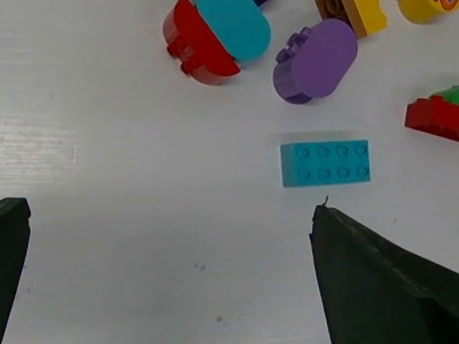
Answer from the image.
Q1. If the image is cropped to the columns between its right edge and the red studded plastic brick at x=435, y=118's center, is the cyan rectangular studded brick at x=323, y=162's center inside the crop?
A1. No

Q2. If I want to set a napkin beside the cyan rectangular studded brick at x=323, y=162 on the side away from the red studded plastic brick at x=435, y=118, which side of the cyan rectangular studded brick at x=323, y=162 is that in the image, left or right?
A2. Left

